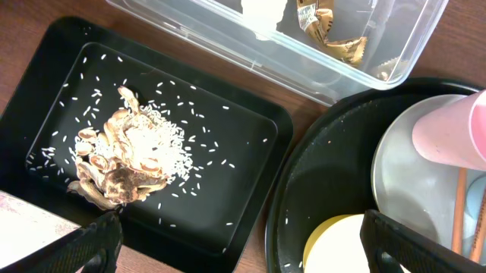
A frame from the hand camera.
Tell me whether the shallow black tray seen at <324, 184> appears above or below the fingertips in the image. Above.
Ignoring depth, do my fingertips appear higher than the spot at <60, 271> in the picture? Yes.
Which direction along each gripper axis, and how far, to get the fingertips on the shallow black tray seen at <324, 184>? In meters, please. 0.094 right, 0.103 down, 0.161 forward
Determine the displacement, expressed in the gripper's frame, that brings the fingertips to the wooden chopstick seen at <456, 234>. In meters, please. 0.242 right, 0.149 down, 0.129 forward
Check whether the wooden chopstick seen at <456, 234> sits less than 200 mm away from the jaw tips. No.
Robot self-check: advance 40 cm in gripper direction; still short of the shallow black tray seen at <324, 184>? No.
